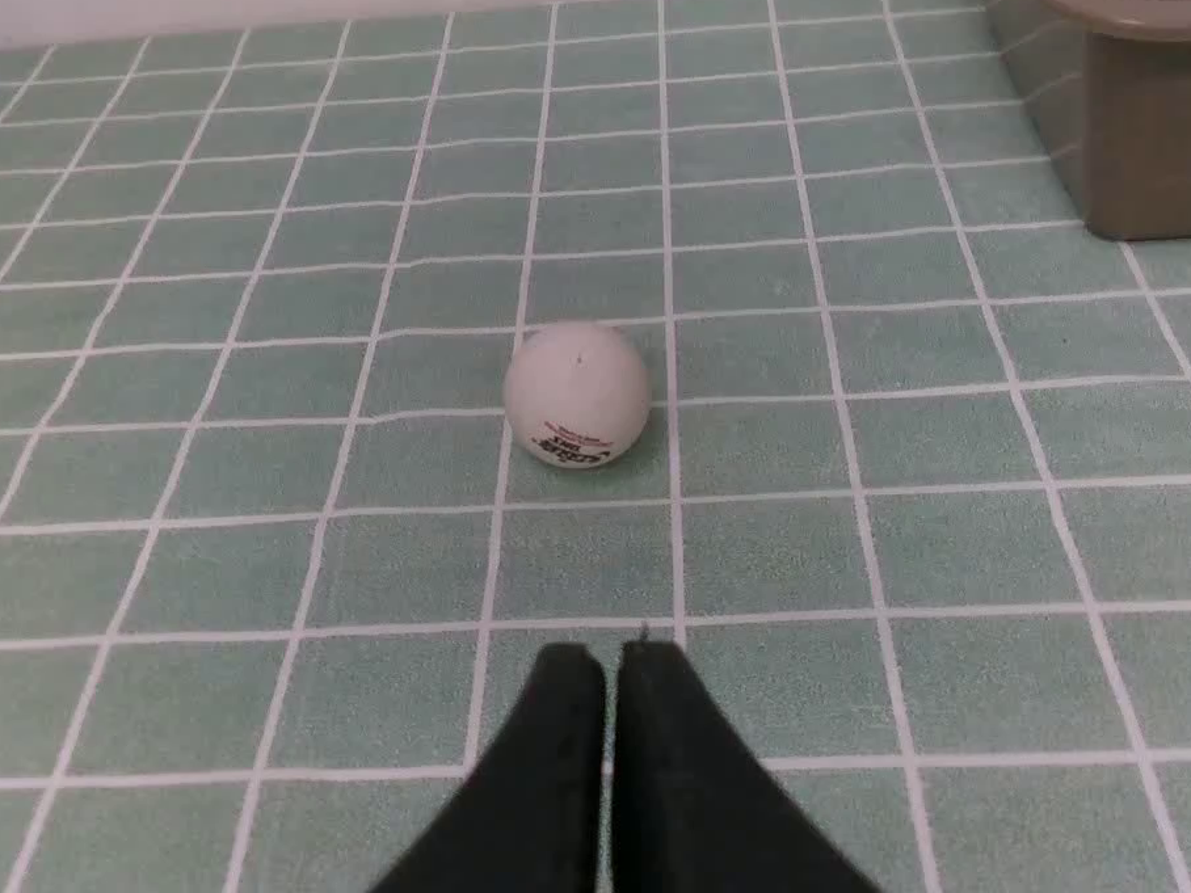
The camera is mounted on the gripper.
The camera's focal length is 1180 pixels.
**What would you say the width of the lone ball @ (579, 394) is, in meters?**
The lone ball @ (579, 394): about 0.040 meters.

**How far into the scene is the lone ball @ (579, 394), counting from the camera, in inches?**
Maybe 12.2 inches.

